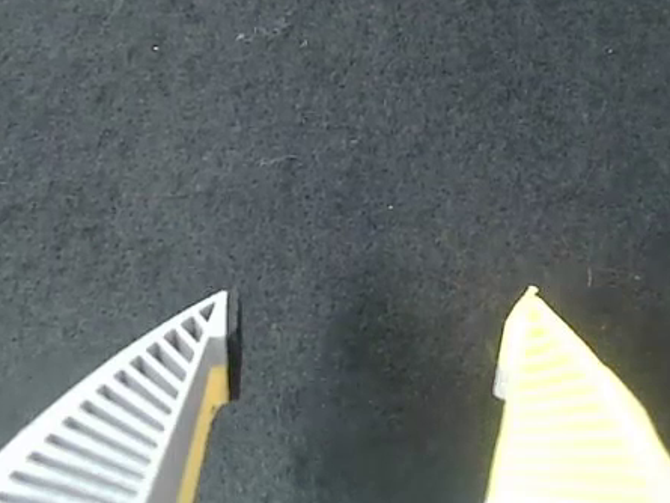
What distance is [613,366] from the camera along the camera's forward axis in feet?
0.517

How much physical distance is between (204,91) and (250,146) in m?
0.020

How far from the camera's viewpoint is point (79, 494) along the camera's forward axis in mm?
83

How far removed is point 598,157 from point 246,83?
3.42 inches

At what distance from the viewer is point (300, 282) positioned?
0.537 feet

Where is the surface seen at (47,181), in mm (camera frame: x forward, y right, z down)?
(172, -75, -18)

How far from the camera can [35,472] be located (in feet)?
0.275

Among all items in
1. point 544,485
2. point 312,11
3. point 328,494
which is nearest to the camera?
point 544,485

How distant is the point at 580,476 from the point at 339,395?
0.246ft

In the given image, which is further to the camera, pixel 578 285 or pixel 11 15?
pixel 11 15

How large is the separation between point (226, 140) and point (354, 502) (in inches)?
3.53

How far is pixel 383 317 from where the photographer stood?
0.161 m

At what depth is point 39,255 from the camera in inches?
6.61

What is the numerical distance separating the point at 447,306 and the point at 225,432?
0.192ft

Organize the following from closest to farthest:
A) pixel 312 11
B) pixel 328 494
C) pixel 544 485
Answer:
1. pixel 544 485
2. pixel 328 494
3. pixel 312 11

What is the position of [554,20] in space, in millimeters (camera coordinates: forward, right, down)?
(172, 54, -57)

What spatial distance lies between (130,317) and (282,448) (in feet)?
0.156

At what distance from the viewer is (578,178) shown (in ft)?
0.541

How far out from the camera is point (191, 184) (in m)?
0.169

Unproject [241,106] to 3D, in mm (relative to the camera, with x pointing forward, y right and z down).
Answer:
(173, -24, -37)

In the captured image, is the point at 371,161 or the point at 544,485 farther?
the point at 371,161

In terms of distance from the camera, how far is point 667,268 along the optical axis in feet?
0.526
